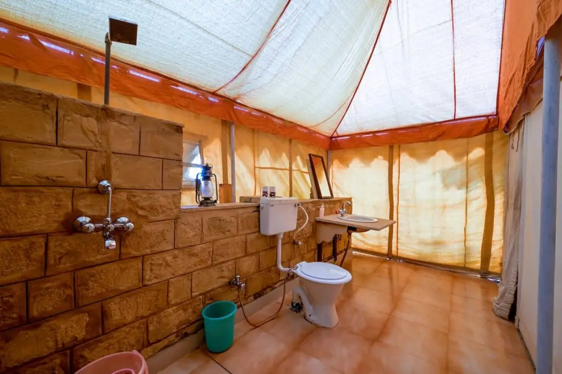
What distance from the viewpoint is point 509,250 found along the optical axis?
187 centimetres

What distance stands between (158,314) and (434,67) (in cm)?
333

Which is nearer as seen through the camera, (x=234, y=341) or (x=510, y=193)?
(x=234, y=341)

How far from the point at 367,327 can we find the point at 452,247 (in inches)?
79.3

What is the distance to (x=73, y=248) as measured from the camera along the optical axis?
3.29 ft

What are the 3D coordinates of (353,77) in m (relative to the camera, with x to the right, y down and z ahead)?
(0.87, -1.32, 2.59)

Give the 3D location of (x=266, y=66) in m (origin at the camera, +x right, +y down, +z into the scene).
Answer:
(-0.13, -1.10, 1.97)

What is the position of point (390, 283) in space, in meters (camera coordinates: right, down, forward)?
(1.31, 1.15, 2.56)

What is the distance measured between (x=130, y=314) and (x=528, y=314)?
259 centimetres

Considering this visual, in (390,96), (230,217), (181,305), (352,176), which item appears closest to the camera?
(181,305)

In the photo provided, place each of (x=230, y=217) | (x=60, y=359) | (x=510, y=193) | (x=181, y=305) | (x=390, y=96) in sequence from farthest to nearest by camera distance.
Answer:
(x=390, y=96) > (x=510, y=193) > (x=230, y=217) > (x=181, y=305) > (x=60, y=359)

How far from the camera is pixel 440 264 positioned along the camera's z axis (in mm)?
3000

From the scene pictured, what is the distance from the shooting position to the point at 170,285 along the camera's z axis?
1.33 m

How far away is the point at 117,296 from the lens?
3.73ft

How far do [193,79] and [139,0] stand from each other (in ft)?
2.09

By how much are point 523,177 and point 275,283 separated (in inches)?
90.3

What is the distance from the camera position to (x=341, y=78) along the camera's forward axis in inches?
98.6

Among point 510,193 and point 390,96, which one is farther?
point 390,96

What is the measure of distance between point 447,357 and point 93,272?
220 centimetres

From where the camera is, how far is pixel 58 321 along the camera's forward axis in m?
0.97

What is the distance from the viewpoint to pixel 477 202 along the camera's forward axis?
2756 millimetres

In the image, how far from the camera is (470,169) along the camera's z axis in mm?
2799

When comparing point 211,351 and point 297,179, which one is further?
point 297,179
